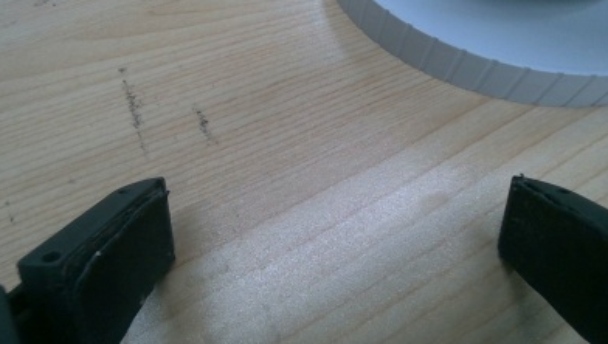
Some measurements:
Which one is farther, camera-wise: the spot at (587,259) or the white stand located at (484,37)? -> The white stand located at (484,37) is deeper.
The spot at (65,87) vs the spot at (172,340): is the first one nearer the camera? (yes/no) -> No.
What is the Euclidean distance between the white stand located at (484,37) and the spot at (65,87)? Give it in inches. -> 6.6 in
